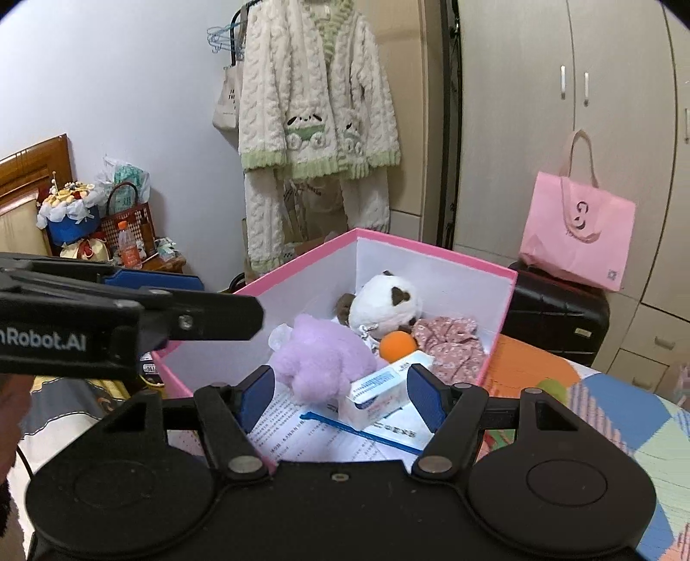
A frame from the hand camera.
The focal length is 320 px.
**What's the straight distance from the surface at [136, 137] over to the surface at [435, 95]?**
Straight line: 119.2 centimeters.

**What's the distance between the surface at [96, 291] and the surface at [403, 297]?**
~30.1 centimeters

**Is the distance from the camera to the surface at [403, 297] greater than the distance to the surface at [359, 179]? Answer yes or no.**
no

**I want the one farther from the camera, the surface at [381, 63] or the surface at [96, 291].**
Farther: the surface at [381, 63]

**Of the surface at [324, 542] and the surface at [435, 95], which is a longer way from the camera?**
The surface at [435, 95] is further away.

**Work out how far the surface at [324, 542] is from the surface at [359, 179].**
That's roughly 121.3 centimeters.

